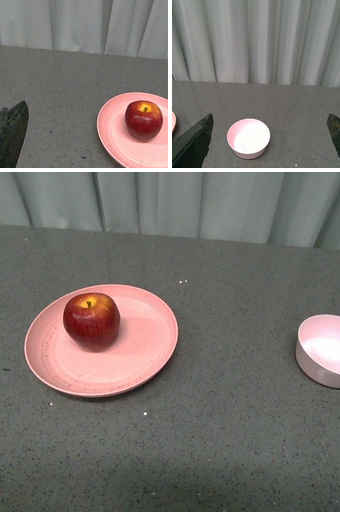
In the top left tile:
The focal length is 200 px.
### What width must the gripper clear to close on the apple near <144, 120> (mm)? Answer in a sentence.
In reality, the apple near <144, 120> is 75 millimetres wide.

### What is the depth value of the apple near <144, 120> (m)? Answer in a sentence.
The apple near <144, 120> is at a depth of 0.383 metres.

